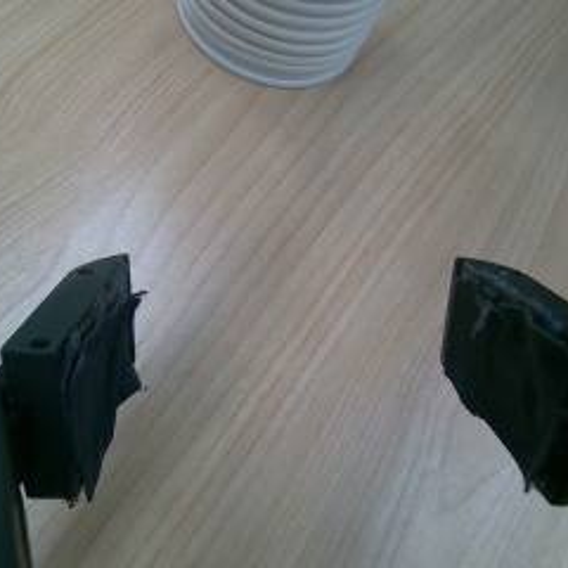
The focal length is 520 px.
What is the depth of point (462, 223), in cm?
17.8
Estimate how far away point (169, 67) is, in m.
0.175
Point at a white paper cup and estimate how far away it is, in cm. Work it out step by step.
Position in the image: (285, 41)
Endpoints: (197, 43), (363, 43)
Span in pixels = 363 - 197 = 166 px
Physical span ≈ 5.7 cm
Depth = focal length × physical span / span in pixels = 520 × 5.7 / 166 = 17.9 cm
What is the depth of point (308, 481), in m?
0.137
